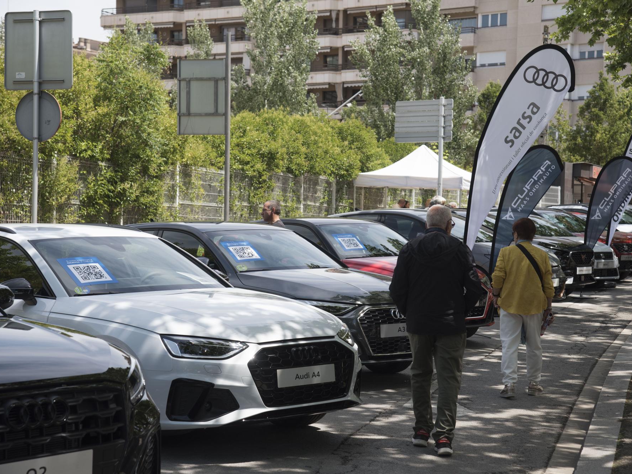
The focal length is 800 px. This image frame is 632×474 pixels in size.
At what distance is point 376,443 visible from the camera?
19.0ft

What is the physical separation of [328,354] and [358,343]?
5.56ft

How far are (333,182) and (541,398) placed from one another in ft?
76.3

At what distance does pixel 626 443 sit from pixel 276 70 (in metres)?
44.4

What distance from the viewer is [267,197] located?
81.0 ft

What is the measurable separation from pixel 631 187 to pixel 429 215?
40.3 feet

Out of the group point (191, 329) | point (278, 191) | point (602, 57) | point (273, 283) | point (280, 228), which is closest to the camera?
point (191, 329)

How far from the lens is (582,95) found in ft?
212

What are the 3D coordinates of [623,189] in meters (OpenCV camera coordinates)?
(6.30, -0.98, 16.42)

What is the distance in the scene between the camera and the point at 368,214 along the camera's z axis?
1327 cm

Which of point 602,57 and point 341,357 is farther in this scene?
point 602,57

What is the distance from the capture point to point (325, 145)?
94.0 ft

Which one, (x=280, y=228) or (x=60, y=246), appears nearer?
(x=60, y=246)

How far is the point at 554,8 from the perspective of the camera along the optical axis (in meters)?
60.7

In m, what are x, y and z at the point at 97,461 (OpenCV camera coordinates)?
(-0.85, 0.87, 3.11)

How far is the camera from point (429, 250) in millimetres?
5543

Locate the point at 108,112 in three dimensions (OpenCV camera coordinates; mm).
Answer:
(-4491, -2704, 17359)

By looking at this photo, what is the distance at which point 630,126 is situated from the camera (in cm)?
5059

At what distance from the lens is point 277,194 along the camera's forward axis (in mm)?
25734

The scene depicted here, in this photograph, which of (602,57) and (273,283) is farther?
(602,57)

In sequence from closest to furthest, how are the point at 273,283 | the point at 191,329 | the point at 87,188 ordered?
1. the point at 191,329
2. the point at 273,283
3. the point at 87,188

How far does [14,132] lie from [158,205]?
4.92 meters

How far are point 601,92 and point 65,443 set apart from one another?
5280cm
